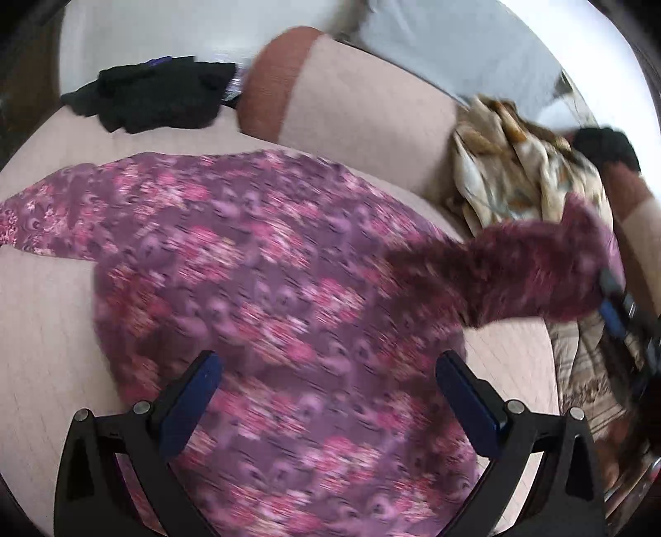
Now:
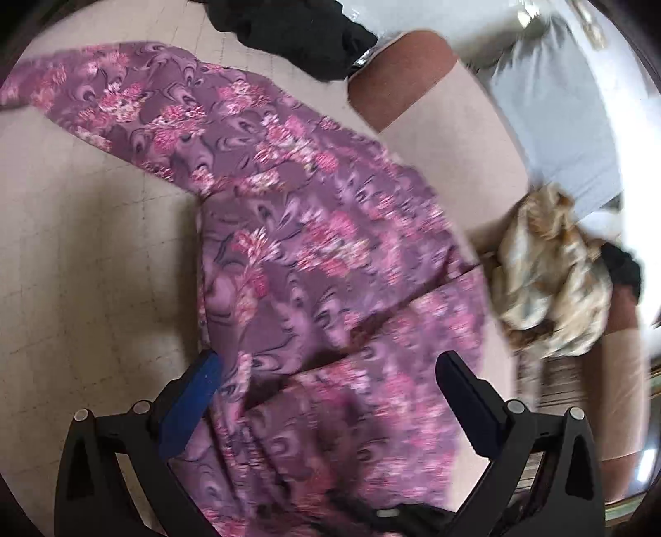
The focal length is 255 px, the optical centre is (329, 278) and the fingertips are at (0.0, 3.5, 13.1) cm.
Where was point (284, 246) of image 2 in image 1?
[166, 271]
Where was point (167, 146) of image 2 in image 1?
[83, 238]
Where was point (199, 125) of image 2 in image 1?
[102, 214]
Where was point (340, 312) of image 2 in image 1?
[229, 308]
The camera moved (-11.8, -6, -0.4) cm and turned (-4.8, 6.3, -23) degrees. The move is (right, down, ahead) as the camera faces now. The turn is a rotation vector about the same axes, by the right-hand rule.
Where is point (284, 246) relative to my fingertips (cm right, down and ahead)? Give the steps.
Match in image 1: (166, 271)
Lens distortion: too large to triangulate
Estimated depth ~ 17.6 cm
Right of the camera = (x - centre x) * depth / focal length = (284 - 329) * 17.6 / 255 = -3.1 cm
Down from the camera = (y - centre y) * depth / focal length = (246 - 278) * 17.6 / 255 = -2.2 cm
From the fingertips = (right, down, depth) - fingertips = (-3.1, -2.2, 17.6) - (0.0, 3.5, 13.1) = (-3.1, -5.7, 4.5) cm
Between the fingers? no
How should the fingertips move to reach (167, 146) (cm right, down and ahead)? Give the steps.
Match in image 1: (83, 238)
Lens distortion: too large to triangulate
Estimated depth ~ 14.2 cm
Right of the camera ~ -12.1 cm
Down from the camera ~ -9.8 cm
From the fingertips = (right, down, depth) - fingertips = (-12.1, -9.8, 14.2) - (0.0, 3.5, 13.1) = (-12.1, -13.3, 1.1) cm
Between the fingers? no
